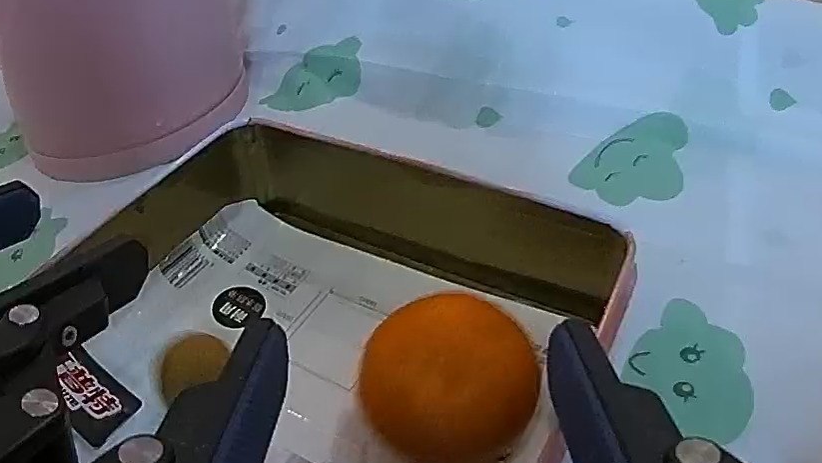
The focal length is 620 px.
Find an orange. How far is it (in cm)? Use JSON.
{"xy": [451, 380], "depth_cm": 13.8}
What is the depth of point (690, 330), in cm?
18.8
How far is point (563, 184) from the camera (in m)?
0.260
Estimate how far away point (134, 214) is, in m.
0.188
